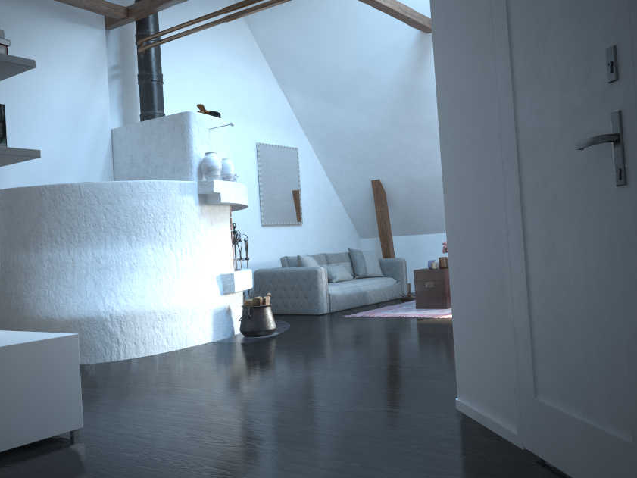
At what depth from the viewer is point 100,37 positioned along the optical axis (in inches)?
286

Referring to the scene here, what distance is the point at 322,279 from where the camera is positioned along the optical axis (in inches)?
336

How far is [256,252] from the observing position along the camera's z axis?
9.50 meters

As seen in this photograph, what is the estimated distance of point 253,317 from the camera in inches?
266

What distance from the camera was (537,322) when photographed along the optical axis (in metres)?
2.55

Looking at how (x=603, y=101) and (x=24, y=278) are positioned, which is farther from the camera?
(x=24, y=278)

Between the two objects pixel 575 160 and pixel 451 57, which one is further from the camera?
pixel 451 57

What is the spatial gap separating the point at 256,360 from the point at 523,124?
3312 millimetres

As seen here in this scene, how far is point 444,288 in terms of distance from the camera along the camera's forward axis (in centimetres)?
831

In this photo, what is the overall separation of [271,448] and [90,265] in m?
3.61

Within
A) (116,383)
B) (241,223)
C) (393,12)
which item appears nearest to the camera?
(116,383)

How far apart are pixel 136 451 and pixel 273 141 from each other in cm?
738

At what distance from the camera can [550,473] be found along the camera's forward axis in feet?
8.03

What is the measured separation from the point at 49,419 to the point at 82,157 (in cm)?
434

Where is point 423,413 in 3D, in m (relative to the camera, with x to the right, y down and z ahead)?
(0.52, 0.87, 3.39)

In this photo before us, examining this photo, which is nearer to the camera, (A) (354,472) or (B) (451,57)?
(A) (354,472)

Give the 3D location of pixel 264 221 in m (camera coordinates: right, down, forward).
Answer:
(-0.78, -0.25, 9.65)

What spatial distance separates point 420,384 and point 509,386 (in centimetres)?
127

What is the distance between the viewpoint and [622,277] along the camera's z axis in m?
1.99

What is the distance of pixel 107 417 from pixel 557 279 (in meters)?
2.54

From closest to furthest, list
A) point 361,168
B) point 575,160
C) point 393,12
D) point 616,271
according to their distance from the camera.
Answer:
point 616,271, point 575,160, point 393,12, point 361,168

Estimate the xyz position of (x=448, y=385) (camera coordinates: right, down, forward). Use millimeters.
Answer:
(763, 862, 3982)

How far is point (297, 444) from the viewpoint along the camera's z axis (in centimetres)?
298
